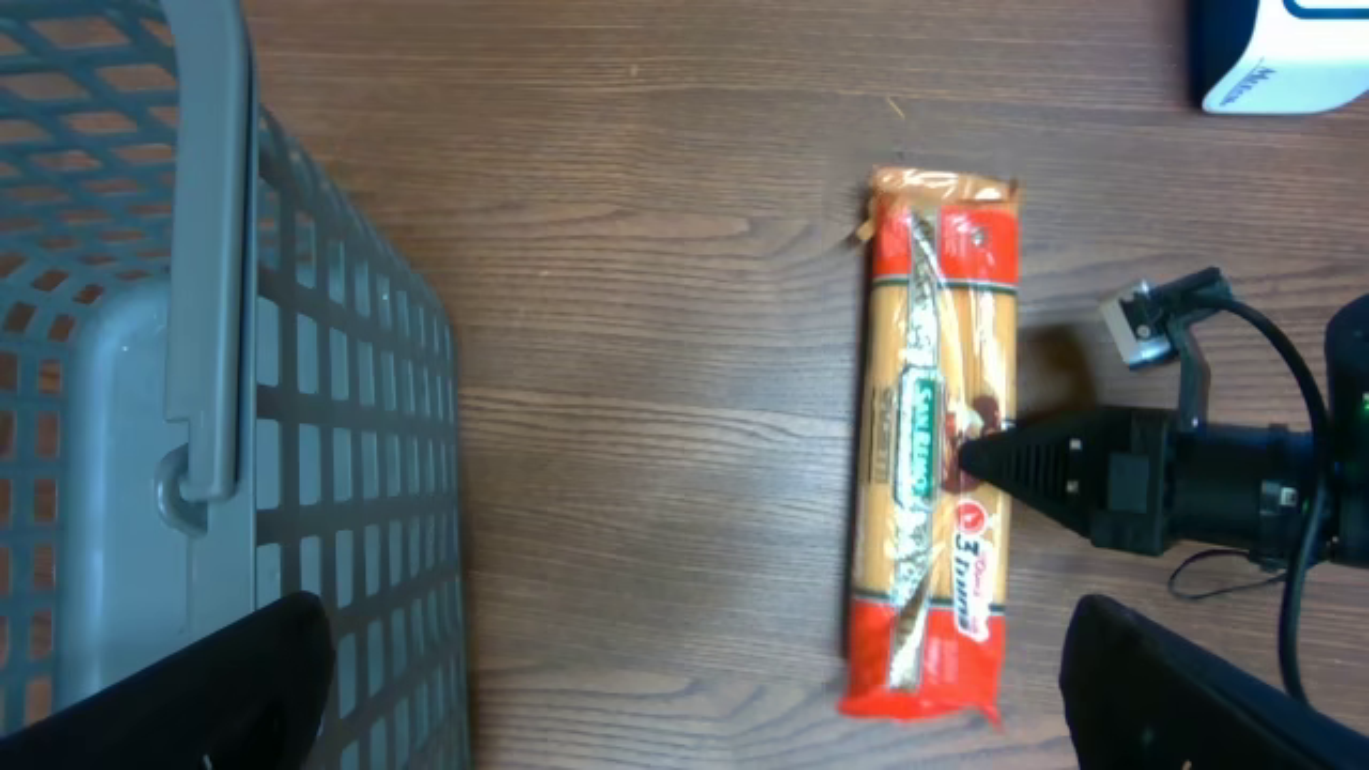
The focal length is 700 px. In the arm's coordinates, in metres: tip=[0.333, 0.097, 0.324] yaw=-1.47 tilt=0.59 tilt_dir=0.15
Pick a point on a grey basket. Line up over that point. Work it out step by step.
Grey basket: pixel (229, 356)
Going straight down, the gripper lands at: (704, 518)
Gap right in the picture ~ -0.112 m
Gap up in the picture ~ 0.049 m
Picture right, in the arm's axes = (cos(yaw), sin(yaw)) = (cos(-1.47), sin(-1.47)) = (0.101, -0.995)
Picture up, in the arm's axes = (-sin(yaw), cos(yaw)) = (0.995, 0.101)
Move = gap right * picture right + gap up * picture up = -0.112 * (0.101, -0.995) + 0.049 * (0.995, 0.101) = (0.037, 0.116) m
Target = tip + move = (0.333, 0.097) + (0.037, 0.116) = (0.370, 0.213) m
Distance to move = sqrt(0.037**2 + 0.116**2) = 0.122 m
Lined up before moving (within 0.02 m)? 0.122 >= 0.02, so no
